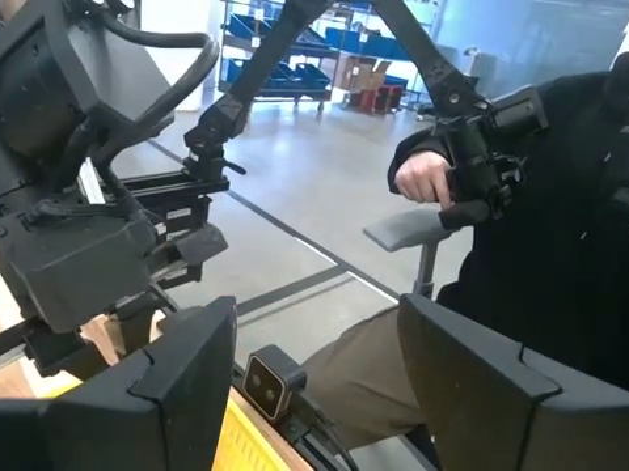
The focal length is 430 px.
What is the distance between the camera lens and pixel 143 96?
19.5cm

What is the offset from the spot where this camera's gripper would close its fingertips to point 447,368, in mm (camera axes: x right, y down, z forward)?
(23, 6, -26)

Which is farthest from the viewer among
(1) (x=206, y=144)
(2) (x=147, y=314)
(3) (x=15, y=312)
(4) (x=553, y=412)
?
(1) (x=206, y=144)

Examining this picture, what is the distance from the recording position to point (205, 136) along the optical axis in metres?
0.72

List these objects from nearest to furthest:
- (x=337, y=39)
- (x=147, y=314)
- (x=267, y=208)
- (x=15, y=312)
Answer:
(x=147, y=314), (x=15, y=312), (x=267, y=208), (x=337, y=39)

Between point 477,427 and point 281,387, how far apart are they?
28.5 centimetres

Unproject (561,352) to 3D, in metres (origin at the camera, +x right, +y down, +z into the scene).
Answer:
(0.356, 0.170, 0.634)

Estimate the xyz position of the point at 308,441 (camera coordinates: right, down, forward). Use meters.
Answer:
(-0.006, 0.172, 0.351)

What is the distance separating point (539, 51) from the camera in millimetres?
3943

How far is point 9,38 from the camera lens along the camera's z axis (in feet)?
0.58

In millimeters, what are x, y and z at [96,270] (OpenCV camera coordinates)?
(-97, 15, 182)

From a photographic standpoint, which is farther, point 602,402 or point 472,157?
point 472,157

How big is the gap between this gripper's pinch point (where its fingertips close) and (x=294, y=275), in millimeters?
2061

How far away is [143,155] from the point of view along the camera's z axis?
125.07 inches

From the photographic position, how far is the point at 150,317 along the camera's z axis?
0.25 m

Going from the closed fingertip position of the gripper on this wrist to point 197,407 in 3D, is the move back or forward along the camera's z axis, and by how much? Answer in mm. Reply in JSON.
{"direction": "back", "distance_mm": 39}

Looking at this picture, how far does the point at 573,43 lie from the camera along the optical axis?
3.79m

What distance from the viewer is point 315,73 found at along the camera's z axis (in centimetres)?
536.6

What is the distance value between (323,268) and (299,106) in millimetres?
3696

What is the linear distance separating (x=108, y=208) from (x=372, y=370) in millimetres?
655

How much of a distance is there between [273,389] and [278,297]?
1632mm

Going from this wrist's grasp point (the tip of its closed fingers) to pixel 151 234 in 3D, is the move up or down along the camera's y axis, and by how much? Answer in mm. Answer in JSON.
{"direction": "up", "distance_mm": 20}

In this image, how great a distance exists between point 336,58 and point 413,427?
5343 millimetres

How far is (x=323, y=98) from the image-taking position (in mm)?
5486

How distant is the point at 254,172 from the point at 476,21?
8.884 ft

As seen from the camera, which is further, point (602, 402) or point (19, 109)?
point (19, 109)
